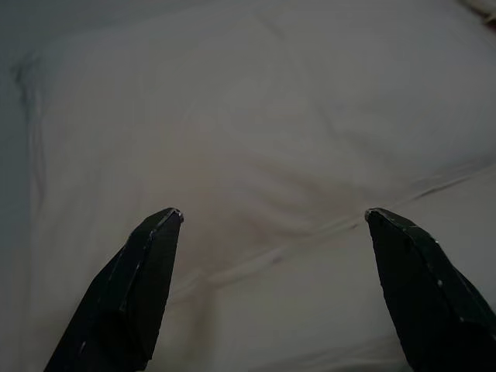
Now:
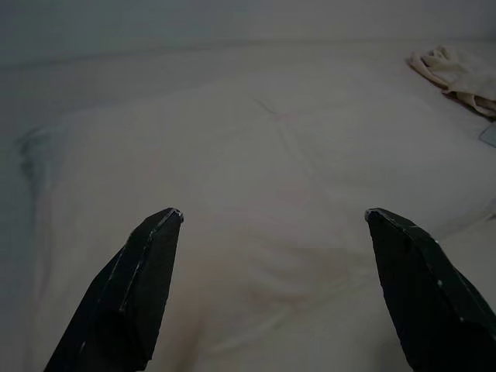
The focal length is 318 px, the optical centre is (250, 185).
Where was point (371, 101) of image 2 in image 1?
[397, 22]
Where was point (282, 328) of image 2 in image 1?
[284, 262]
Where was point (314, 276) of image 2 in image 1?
[319, 209]
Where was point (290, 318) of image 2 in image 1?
[292, 251]
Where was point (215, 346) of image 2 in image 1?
[214, 275]
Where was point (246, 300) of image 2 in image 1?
[245, 230]
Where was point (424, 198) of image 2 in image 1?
[448, 129]
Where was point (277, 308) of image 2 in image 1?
[278, 240]
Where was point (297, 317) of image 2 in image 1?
[300, 251]
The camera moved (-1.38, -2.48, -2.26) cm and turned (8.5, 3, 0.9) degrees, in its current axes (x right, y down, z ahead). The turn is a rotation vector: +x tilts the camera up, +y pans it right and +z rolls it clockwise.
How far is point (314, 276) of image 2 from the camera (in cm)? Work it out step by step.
Same point in image 1: (319, 209)
Lens distortion: small
With the camera's turn undone = (319, 209) rotated by (-8.5, -3, -0.9) degrees = (304, 256)
Disparity in y = 256 - 276 = -20 px
Pixels from centre = 256 - 185 = 71 px
Depth = (focal length * move down - pixels from centre * move ahead) / disparity = (318 * (-2.48) - 71 * (-2.26)) / (-20) = (-788.64 - (-160.46)) / (-20) = -628.18 / (-20) = 31.4 cm
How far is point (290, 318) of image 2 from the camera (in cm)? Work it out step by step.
Same point in image 1: (292, 251)
Lens distortion: small
With the camera's turn undone = (292, 251) rotated by (-8.5, -3, -0.9) degrees = (278, 301)
Disparity in y = 301 - 318 = -17 px
Pixels from centre = 301 - 185 = 116 px
Depth = (focal length * move down - pixels from centre * move ahead) / disparity = (318 * (-2.48) - 116 * (-2.26)) / (-17) = (-788.64 - (-262.16)) / (-17) = -526.48 / (-17) = 31.0 cm
